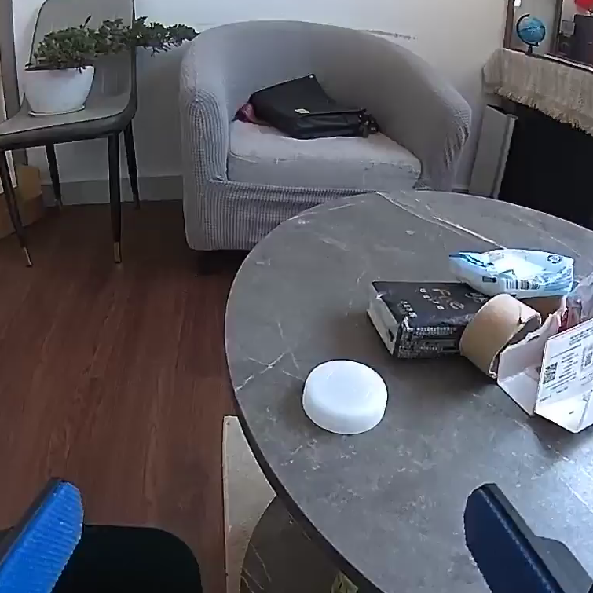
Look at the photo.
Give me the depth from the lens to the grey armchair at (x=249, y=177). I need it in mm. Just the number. 1077
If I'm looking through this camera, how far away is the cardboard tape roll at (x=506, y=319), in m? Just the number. 0.223
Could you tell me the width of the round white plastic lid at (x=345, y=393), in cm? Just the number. 4.0
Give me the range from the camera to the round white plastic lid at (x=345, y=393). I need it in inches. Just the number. 8.7
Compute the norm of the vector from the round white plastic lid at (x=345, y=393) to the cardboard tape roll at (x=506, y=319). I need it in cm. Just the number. 9.2
